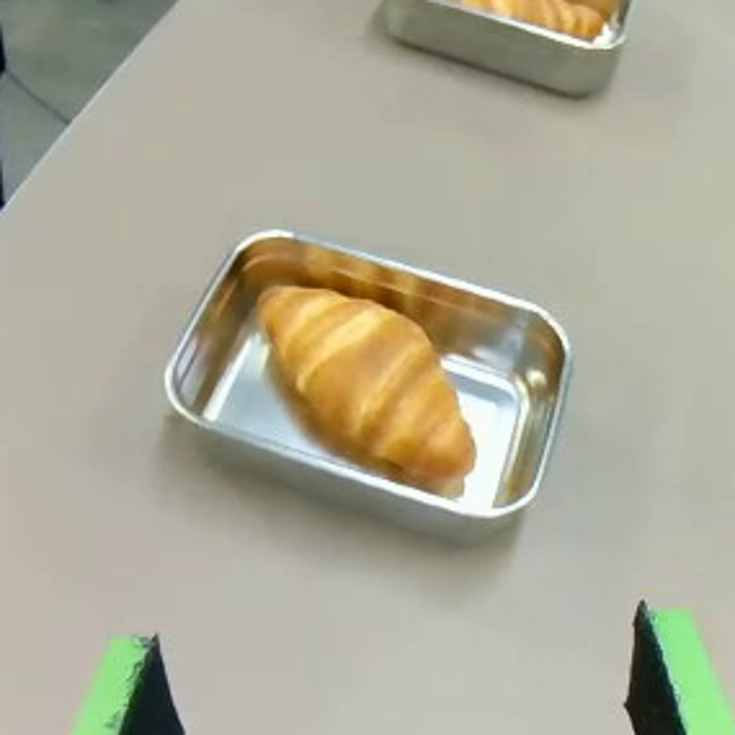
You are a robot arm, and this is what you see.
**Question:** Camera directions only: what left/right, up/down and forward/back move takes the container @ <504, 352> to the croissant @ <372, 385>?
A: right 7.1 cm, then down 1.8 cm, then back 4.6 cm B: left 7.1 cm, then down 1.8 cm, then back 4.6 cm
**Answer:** B

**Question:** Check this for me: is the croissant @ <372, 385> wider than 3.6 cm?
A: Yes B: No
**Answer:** A

